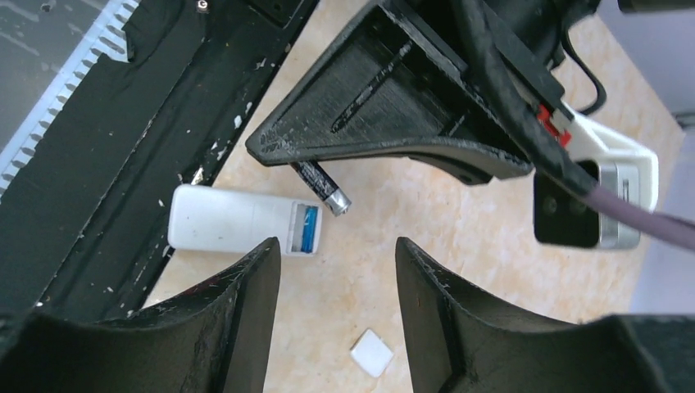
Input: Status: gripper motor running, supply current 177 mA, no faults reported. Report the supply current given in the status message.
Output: The supply current is 177 mA.
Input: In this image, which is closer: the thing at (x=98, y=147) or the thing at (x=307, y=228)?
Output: The thing at (x=98, y=147)
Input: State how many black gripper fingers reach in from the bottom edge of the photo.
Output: Two black gripper fingers reach in from the bottom edge.
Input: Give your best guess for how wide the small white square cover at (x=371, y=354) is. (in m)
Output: About 0.04 m
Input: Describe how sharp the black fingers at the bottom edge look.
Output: They look somewhat soft and blurry, especially toward the bottom corners.
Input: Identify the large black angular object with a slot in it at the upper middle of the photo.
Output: It looks like part of another robot arm or gripper, though its exact type is unclear.
